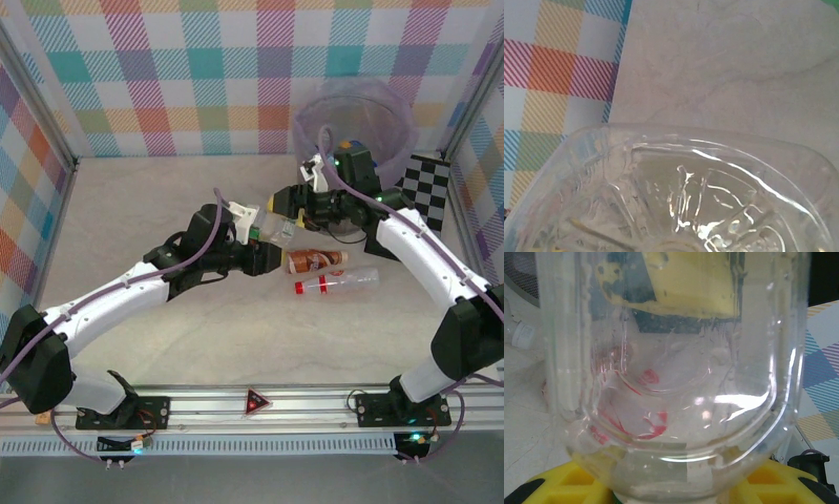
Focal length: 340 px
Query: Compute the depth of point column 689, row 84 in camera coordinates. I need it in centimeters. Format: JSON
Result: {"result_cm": 51.1}
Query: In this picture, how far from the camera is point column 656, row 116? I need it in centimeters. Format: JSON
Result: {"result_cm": 57.4}
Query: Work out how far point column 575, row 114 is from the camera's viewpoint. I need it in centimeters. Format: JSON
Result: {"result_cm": 73.7}
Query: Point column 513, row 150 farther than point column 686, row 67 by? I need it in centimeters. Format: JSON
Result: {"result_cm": 16.0}
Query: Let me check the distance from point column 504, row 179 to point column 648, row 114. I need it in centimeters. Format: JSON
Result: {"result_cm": 34.1}
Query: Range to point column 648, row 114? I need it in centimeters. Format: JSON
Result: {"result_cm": 59.6}
